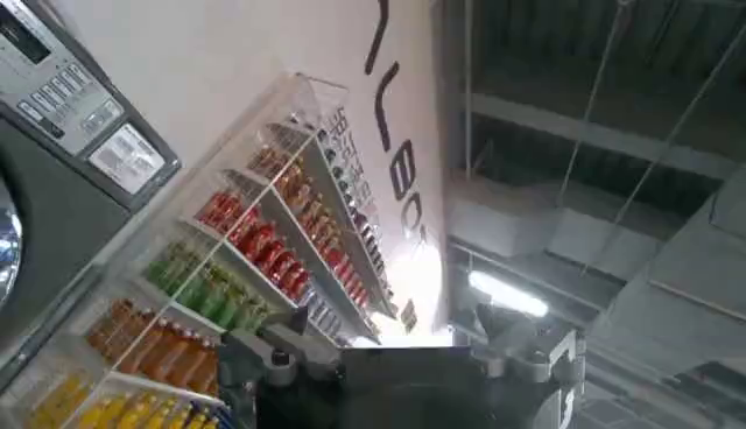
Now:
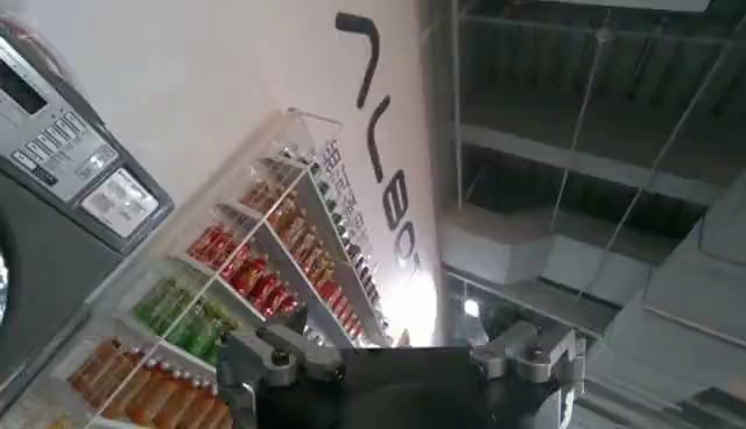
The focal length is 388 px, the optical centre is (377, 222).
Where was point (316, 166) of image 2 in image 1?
[323, 132]
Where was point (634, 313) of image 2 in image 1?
[639, 287]
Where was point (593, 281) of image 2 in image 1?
[600, 255]
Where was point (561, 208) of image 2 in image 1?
[570, 181]
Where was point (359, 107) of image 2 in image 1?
[367, 73]
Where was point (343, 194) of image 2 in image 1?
[350, 162]
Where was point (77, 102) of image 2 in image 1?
[80, 53]
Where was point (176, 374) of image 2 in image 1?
[187, 335]
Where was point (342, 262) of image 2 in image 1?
[348, 231]
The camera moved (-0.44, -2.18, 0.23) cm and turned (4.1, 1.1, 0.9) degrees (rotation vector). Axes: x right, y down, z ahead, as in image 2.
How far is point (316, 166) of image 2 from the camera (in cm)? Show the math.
Match in image 1: (323, 132)
Lens distortion: small
Without the rotation = (323, 132) rotated by (-4.1, -1.1, -0.9) degrees = (315, 162)
Shift in y = 162 - 166 = -4 px, too small to triangulate
Estimated depth ~ 187.1 cm
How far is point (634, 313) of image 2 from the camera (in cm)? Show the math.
Match in image 1: (639, 287)
Lens distortion: small
Without the rotation = (639, 287) rotated by (-4.1, -1.1, -0.9) degrees = (633, 311)
Shift in y = 311 - 313 = -2 px, too small to triangulate
Estimated depth ~ 437.9 cm
